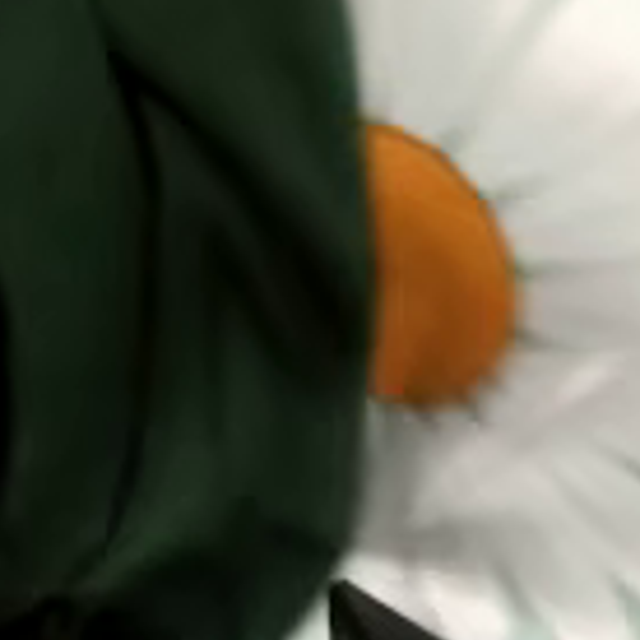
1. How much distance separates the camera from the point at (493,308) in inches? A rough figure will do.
5
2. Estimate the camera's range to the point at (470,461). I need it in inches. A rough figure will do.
6
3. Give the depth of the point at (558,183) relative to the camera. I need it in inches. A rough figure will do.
5
